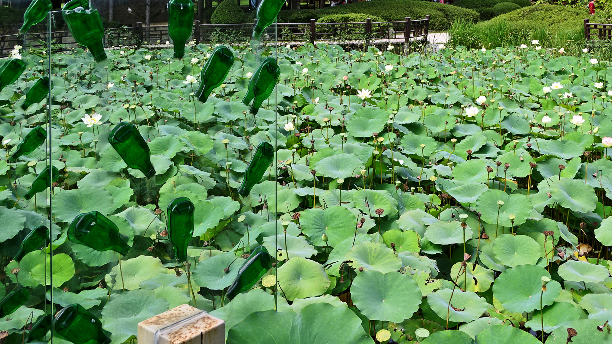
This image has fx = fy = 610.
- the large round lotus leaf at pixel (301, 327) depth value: 8.4 ft
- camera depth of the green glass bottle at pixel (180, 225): 7.8 ft
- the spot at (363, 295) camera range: 9.4 ft
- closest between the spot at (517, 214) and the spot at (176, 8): the spot at (176, 8)
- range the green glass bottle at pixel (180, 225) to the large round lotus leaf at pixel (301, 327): 2.2 ft
